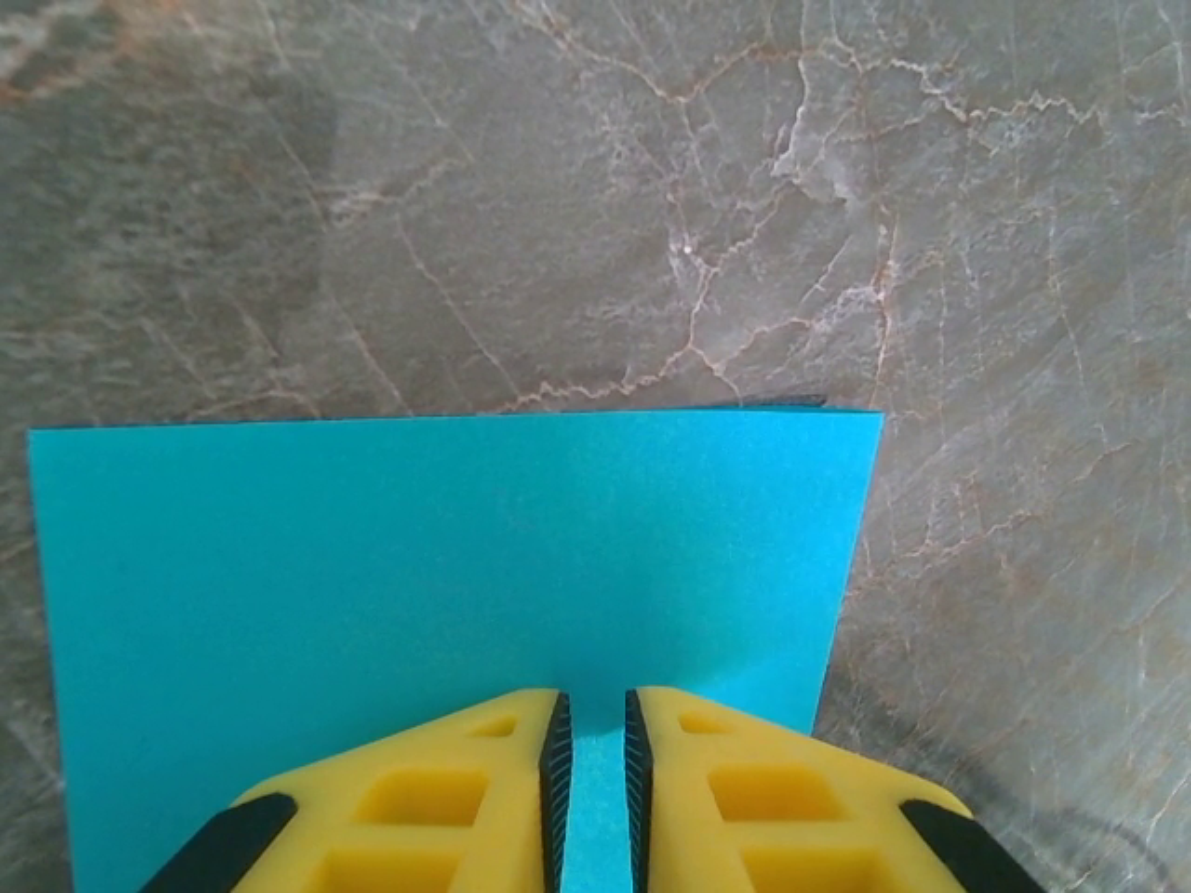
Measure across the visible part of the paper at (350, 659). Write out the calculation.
Real size ≈ 9.5 cm
Edges: (55, 668), (829, 645)
Size in the image = sqrt((829 - 55)^2 + (668 - 645)^2) = 774 px
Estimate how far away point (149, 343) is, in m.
0.060
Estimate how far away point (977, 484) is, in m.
0.125
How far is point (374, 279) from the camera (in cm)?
6.7
